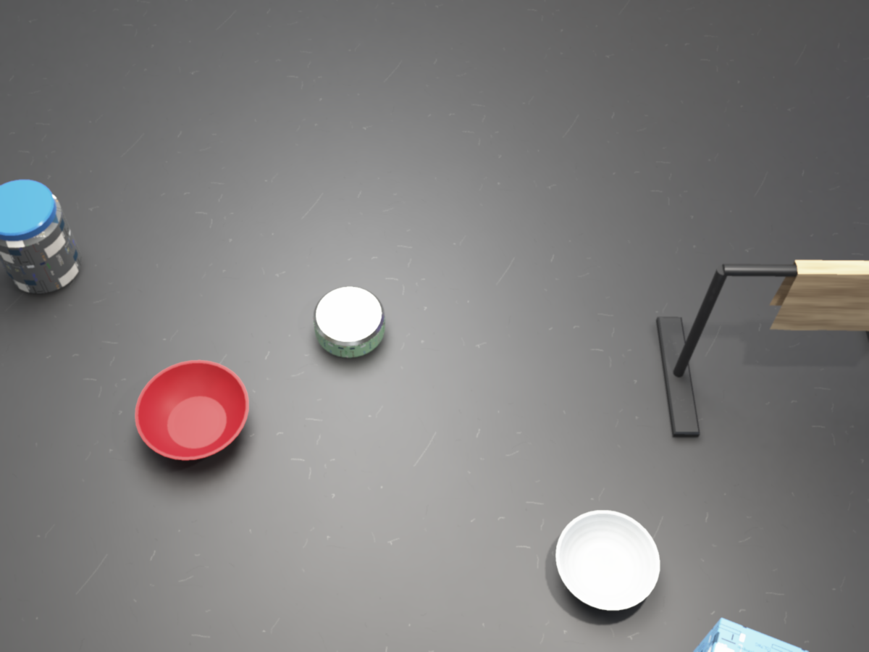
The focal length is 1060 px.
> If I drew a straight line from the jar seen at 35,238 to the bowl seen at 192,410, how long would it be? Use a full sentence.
Measured point to point, the jar seen at 35,238 and the bowl seen at 192,410 are 0.9 ft apart.
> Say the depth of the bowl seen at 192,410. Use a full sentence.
Along the camera's viewing axis, the bowl seen at 192,410 is 4.0 ft out.
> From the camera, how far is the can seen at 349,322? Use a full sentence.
The can seen at 349,322 has a depth from the camera of 4.1 ft.
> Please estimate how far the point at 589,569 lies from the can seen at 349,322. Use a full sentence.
Taking depth into account, the point at 589,569 and the can seen at 349,322 are 1.3 ft apart.
